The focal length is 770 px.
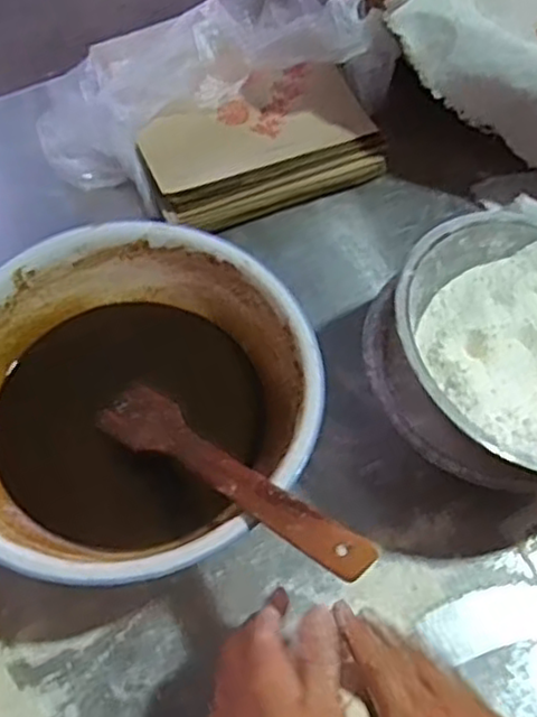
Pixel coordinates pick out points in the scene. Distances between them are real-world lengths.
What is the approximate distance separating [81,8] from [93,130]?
1917 mm

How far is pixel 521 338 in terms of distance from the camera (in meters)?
0.54

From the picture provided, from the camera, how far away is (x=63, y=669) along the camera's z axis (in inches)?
18.83

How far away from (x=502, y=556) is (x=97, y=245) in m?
0.35

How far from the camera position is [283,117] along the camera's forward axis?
0.67 metres

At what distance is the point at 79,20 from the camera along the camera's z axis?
2.29 metres

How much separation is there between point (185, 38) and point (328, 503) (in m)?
0.41

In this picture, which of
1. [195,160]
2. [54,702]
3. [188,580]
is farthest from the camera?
[195,160]

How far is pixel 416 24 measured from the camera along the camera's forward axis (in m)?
0.59

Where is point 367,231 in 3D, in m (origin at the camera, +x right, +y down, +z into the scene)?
(0.084, -0.108, 0.664)

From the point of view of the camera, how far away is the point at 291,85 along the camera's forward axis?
2.256ft

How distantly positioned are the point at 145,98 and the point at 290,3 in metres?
0.15

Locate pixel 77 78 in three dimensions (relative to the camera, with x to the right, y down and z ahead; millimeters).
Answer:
(-170, -248, 684)

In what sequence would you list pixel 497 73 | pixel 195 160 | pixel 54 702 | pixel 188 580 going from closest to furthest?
pixel 54 702
pixel 188 580
pixel 497 73
pixel 195 160

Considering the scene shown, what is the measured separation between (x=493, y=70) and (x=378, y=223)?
0.15 meters

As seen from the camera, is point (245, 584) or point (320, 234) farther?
point (320, 234)

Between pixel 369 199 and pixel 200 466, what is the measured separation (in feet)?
1.06

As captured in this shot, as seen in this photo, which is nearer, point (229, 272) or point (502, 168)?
point (229, 272)

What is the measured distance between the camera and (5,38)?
7.458 ft

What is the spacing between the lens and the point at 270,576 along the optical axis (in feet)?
1.67

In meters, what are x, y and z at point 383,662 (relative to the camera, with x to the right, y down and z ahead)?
(0.063, 0.168, 0.423)

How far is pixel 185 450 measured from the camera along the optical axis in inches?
19.11

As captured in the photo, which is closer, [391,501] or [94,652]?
[94,652]
